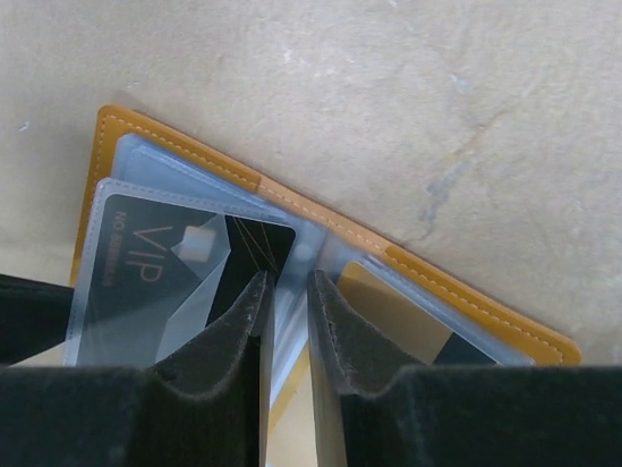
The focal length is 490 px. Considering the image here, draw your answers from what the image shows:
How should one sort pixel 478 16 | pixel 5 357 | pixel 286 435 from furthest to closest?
pixel 286 435 → pixel 5 357 → pixel 478 16

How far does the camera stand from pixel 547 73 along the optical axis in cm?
11.6

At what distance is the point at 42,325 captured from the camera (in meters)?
0.14

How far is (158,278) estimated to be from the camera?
149mm

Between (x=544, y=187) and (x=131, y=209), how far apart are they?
112 mm

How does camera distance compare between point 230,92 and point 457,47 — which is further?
point 230,92

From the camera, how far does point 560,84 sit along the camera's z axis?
116mm

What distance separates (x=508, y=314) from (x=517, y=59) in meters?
0.07

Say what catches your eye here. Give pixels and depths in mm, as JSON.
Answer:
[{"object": "sleeved VIP card", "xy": [170, 266], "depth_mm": 150}, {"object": "gold-brown card", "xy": [395, 317], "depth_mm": 142}]

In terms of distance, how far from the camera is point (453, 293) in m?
0.14

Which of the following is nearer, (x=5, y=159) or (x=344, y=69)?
(x=344, y=69)

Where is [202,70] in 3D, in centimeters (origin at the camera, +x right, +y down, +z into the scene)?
(-3.3, -4.9, 14.7)

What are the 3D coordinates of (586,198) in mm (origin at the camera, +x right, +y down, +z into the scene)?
(67, -8, 122)

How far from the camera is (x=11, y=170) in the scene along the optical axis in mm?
188

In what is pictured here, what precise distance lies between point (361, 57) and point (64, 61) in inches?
4.09

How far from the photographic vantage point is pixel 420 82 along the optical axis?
0.13 metres

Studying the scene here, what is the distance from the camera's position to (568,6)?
0.11 meters

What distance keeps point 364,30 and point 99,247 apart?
95 mm
